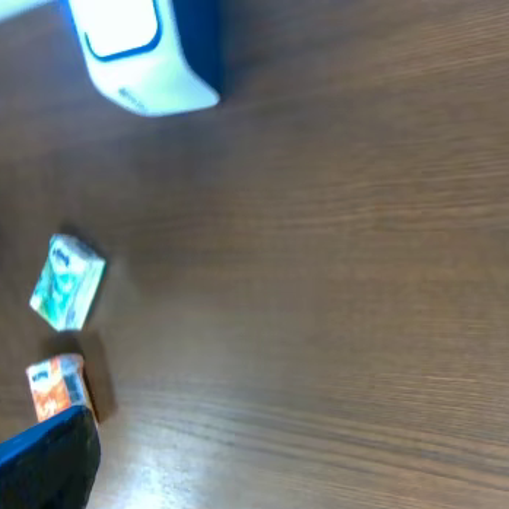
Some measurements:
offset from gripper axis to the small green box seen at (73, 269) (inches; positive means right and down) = (-8.9, 4.3)
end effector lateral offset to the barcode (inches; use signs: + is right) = -9.2
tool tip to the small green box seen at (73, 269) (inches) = 15.6
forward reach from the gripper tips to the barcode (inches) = 10.8
